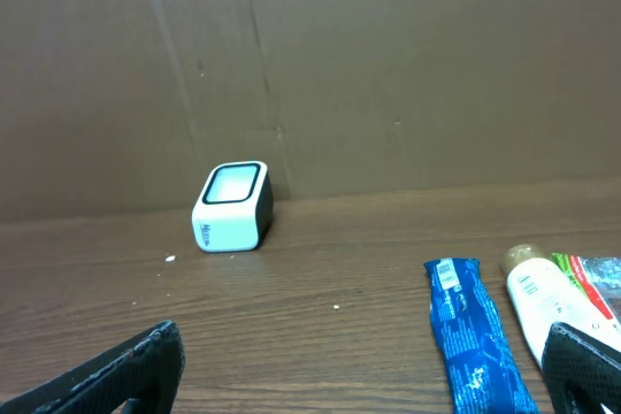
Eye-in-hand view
Left or right: which way must the jaws travel to line up with the blue Oreo pack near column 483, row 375? Answer in JSON. Answer: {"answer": "right"}
Looking at this photo, what's the depth of the blue Oreo pack, in inches? Answer in JSON. Answer: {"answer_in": 10.0}
What is the vertical displacement of the blue Oreo pack from the gripper axis in the gripper's frame, in inches? Answer in JSON. Use signs: + is up. Answer: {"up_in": -5.5}
